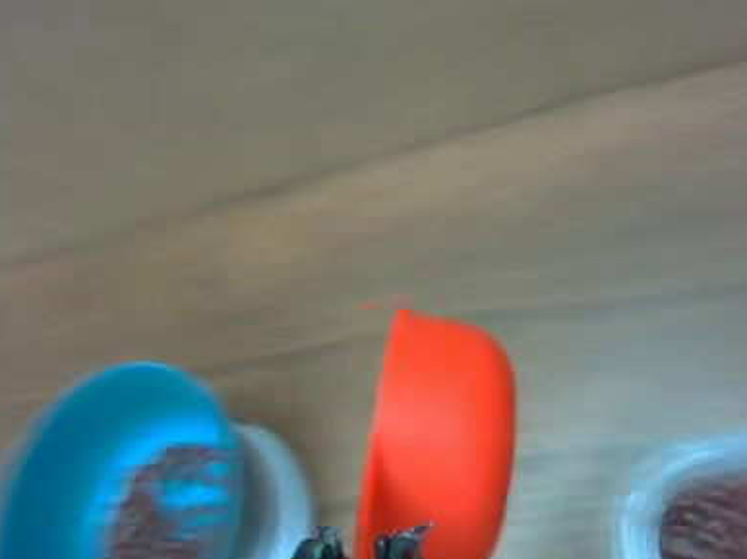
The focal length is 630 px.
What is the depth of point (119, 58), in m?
0.42
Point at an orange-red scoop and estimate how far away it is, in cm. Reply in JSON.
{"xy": [446, 399], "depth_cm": 12.7}
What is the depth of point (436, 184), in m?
0.47
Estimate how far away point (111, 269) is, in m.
0.58
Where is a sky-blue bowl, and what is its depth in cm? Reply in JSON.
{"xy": [140, 407], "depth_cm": 39.3}
